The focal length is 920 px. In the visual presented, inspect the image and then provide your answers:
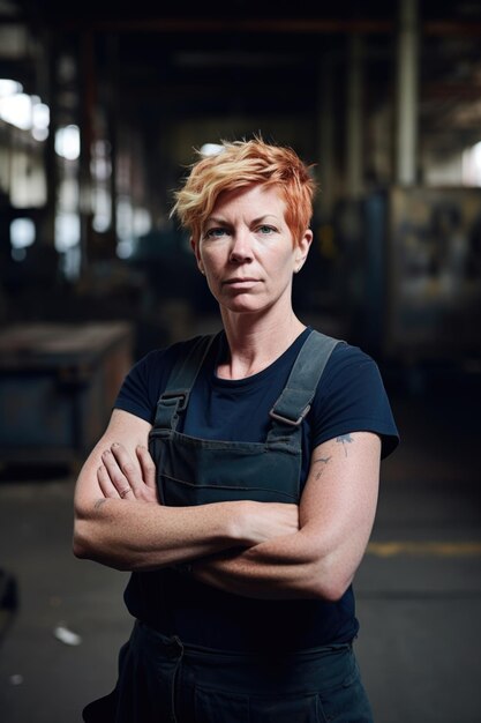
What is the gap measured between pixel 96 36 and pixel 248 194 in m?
18.0

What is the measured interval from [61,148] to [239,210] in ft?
80.3

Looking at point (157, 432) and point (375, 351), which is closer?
point (157, 432)

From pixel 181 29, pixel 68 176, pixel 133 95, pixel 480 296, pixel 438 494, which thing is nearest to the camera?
pixel 438 494

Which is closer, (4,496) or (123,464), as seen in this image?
(123,464)

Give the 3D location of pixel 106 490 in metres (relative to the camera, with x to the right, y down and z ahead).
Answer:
(-0.30, 0.28, 2.03)

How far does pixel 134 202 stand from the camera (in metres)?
27.1

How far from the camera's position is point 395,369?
11.2 m

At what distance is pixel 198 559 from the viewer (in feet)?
6.02

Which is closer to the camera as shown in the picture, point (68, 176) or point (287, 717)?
point (287, 717)

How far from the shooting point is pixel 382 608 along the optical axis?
4.49m

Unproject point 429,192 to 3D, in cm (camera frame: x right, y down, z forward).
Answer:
(215, -192, 1045)

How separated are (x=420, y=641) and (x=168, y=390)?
2627mm

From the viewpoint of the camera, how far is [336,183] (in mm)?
21062

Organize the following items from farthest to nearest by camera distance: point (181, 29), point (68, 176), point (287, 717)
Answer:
point (68, 176), point (181, 29), point (287, 717)

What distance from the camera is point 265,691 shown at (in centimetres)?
184

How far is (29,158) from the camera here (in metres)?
21.1

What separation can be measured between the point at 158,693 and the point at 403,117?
38.9 feet

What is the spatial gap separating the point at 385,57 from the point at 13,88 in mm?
8012

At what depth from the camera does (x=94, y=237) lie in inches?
535

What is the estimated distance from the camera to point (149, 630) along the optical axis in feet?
6.40

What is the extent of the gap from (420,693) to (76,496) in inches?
86.3

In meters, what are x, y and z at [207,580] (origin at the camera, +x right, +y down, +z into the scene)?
(-0.07, 0.44, 1.83)
